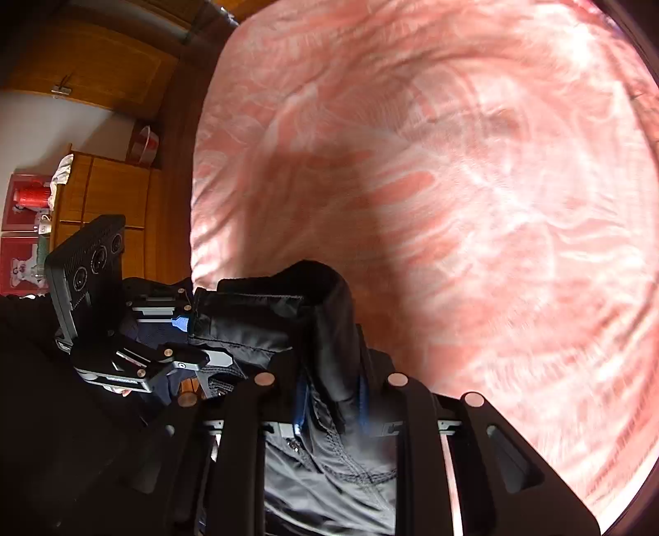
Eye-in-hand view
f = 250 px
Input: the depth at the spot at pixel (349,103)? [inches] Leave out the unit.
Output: 7.9
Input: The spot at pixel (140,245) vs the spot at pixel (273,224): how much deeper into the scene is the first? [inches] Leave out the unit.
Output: 35.7
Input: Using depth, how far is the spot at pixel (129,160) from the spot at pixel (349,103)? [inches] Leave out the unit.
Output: 74.6
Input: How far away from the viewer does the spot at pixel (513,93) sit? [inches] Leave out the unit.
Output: 5.2
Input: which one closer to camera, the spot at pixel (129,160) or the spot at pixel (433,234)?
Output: spot at pixel (433,234)
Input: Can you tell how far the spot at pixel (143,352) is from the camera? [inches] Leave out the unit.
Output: 6.0
